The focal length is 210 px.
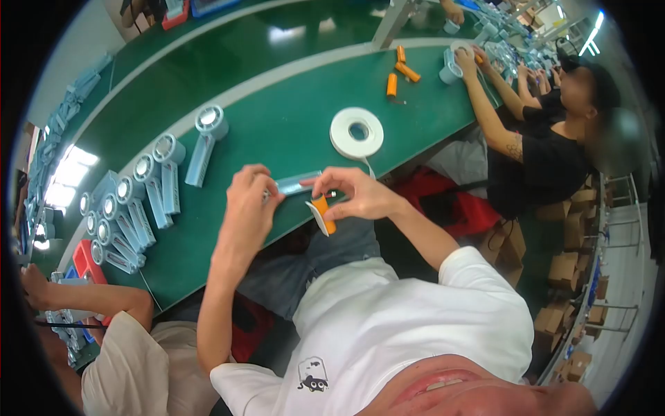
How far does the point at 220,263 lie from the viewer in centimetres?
25.0

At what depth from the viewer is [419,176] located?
109.0 cm

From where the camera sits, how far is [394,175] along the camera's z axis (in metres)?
1.16

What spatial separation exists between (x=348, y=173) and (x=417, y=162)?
825mm

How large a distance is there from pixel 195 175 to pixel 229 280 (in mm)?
200

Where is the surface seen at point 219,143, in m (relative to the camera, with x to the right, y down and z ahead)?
(-0.235, -0.130, 0.356)

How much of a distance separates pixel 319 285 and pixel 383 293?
0.604 ft

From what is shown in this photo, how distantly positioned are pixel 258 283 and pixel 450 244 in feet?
1.68

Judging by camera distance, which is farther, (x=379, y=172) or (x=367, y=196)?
(x=379, y=172)

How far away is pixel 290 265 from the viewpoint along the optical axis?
1.921 feet

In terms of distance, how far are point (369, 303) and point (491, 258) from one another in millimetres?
830

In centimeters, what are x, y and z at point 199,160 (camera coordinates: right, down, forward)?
(-25.2, -9.0, 31.8)

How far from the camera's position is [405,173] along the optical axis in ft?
3.66

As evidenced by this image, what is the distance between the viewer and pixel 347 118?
0.40m

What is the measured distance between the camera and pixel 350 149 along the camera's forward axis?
399 millimetres

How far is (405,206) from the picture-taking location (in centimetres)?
34.8

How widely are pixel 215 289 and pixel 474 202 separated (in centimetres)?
90.4

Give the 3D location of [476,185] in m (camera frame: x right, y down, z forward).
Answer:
(0.530, -0.096, 0.702)

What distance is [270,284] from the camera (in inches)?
22.09
